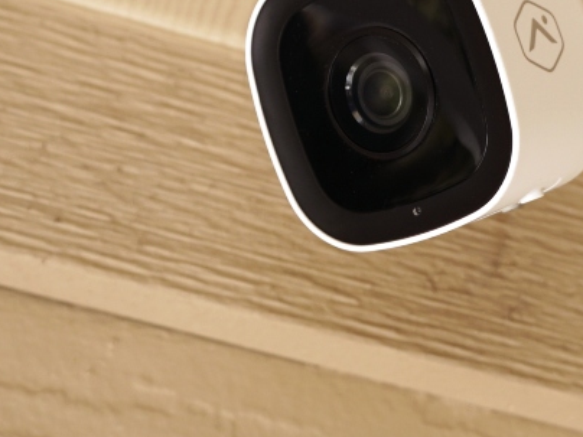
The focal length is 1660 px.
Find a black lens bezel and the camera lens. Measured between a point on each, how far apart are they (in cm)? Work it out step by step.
Black lens bezel: pixel (289, 124), depth: about 34.8 cm
Camera lens: pixel (381, 93), depth: about 34.4 cm
Gap in the image plane: about 2.0 cm
Depth gap = 34.8 - 34.4 = 0.4 cm
Distance = sqrt(gap in the image plane^2 + depth gap^2) = sqrt(2.0^2 + 0.4^2) = 2.0 cm
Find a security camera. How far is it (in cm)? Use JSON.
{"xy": [463, 38], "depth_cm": 33.1}
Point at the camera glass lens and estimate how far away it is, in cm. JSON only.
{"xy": [383, 93], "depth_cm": 34.4}
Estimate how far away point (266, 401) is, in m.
0.424
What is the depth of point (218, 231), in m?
0.436
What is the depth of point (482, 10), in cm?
32.9
